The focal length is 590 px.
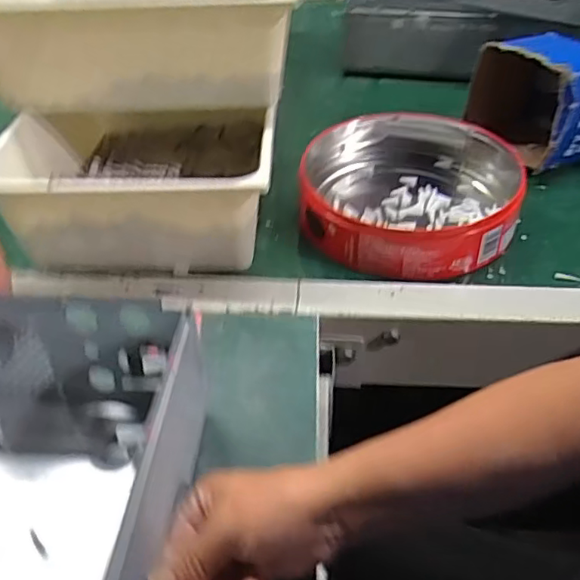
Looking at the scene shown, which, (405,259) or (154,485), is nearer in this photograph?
(154,485)

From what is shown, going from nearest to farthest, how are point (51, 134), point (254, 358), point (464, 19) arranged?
point (254, 358) → point (51, 134) → point (464, 19)

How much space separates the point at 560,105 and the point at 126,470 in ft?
1.980

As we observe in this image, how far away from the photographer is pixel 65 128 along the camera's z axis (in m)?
0.842

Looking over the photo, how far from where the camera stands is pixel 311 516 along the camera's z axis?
322 mm

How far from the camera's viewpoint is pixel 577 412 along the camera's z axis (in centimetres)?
35.9

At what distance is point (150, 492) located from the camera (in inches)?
12.83

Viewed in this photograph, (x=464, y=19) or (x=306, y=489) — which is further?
(x=464, y=19)

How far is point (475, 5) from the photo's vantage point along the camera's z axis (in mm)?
845

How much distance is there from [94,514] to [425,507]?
22.2 centimetres

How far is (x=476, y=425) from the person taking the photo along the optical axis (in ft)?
1.163

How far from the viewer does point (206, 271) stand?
60.5 centimetres

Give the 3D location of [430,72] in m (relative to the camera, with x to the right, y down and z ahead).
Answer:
(0.224, -0.347, 0.938)

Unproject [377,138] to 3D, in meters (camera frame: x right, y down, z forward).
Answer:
(0.119, -0.205, 0.794)

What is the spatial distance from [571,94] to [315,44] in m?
0.522

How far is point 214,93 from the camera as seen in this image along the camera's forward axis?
640 mm

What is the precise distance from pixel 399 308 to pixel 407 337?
0.029m

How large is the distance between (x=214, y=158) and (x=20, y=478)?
49.8cm

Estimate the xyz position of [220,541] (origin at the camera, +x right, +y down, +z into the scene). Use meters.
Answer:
(-0.037, 0.135, 0.315)

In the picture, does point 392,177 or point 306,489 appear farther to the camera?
point 392,177

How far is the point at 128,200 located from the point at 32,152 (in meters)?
0.181

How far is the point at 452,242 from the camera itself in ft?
1.874

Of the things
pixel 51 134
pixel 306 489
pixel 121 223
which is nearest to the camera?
pixel 306 489
